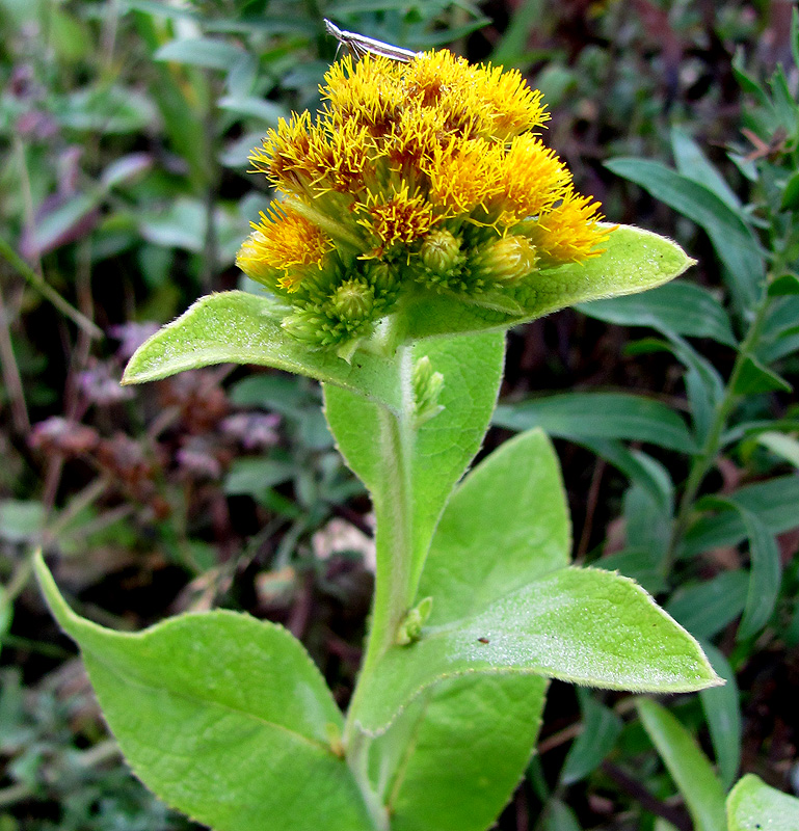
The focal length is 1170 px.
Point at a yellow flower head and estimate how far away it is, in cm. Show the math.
Pixel: (413, 196)
Endpoints: (244, 243), (559, 159)
Size in pixels = √((559 − 244)² + (243 − 159)²) = 326 px
Physical size ≈ 3.4 cm
Distance from the camera = focal length × physical size / size in pixels = 1170 × 3.4 / 326 = 12.2 cm
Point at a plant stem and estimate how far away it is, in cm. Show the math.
Pixel: (390, 566)
Endpoints: (377, 828), (406, 346)
Size in pixels = √((406 − 377)² + (828 − 346)²) = 483 px
Physical size ≈ 5.9 cm
Distance from the camera = focal length × physical size / size in pixels = 1170 × 5.9 / 483 = 14.3 cm
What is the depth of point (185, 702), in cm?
15.4
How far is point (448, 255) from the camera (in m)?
0.12
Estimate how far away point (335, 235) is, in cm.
12.2
